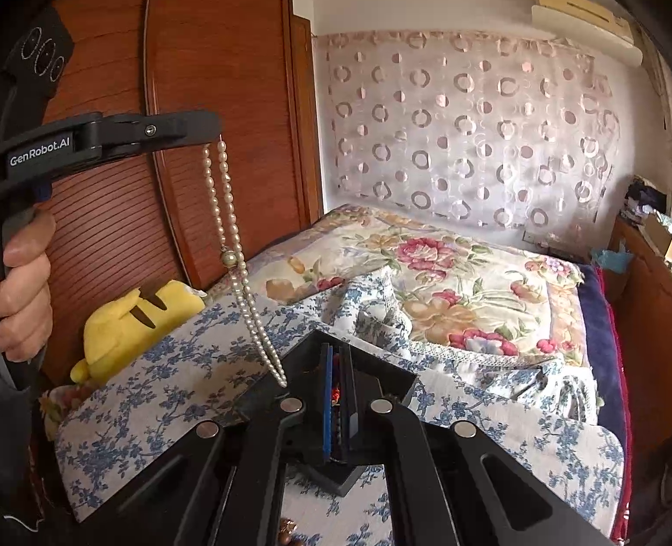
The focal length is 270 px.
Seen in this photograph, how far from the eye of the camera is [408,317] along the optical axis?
0.754 m

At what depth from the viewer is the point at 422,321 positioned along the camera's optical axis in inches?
29.08

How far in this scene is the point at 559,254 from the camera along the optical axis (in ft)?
4.703

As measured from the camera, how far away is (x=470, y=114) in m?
1.426

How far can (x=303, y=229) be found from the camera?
55.08 inches

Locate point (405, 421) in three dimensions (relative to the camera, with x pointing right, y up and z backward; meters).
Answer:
(0.021, -0.043, -0.068)

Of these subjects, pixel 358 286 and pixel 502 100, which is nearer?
pixel 358 286

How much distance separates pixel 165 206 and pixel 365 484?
3.013 ft

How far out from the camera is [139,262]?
2.398 feet

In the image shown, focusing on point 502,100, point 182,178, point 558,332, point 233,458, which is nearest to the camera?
point 233,458

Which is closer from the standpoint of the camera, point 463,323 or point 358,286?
point 463,323

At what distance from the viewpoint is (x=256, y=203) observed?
3.675 feet

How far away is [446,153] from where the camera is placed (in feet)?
5.479

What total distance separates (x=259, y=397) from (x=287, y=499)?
109 millimetres

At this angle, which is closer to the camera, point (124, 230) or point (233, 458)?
point (233, 458)

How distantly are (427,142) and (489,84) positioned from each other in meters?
0.670

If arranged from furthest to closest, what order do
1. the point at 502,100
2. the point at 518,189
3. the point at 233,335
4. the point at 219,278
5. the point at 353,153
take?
the point at 353,153 → the point at 518,189 → the point at 502,100 → the point at 219,278 → the point at 233,335

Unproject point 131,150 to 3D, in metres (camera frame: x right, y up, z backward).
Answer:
(-0.089, 0.055, -0.082)

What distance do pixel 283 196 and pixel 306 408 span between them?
1.270 metres

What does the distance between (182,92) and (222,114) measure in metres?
0.199

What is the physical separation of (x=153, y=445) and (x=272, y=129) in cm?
120.7

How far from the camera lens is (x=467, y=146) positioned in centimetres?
156.0

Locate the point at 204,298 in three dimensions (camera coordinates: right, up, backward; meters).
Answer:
(-0.375, -0.069, -0.699)
